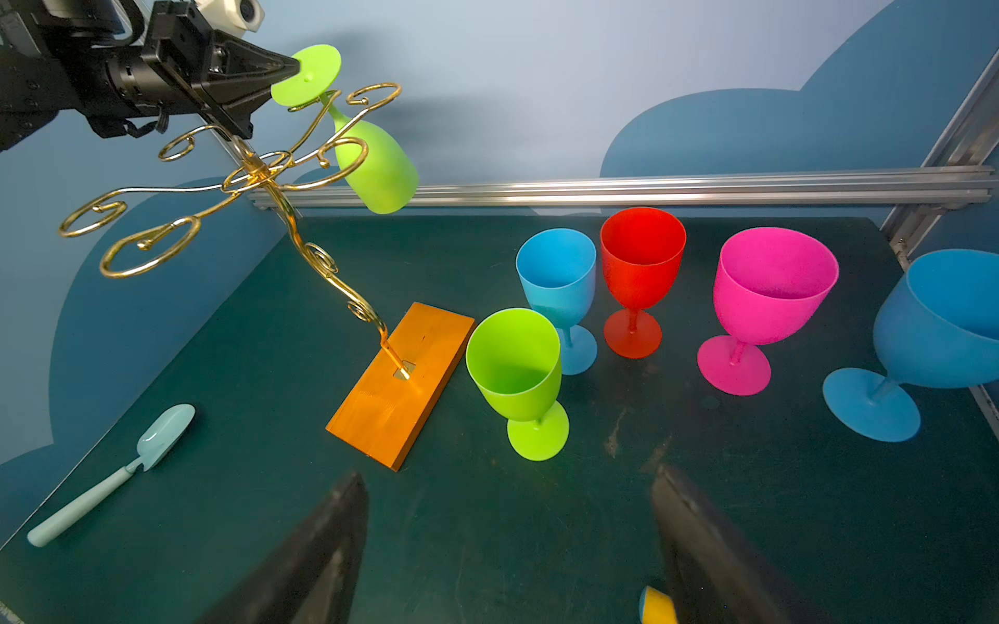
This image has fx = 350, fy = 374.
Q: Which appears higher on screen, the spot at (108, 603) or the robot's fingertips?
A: the robot's fingertips
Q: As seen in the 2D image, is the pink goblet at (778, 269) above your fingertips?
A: yes
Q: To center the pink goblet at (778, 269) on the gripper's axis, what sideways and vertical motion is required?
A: right 272 mm, then down 53 mm
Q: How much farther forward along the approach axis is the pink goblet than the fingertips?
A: 247 mm
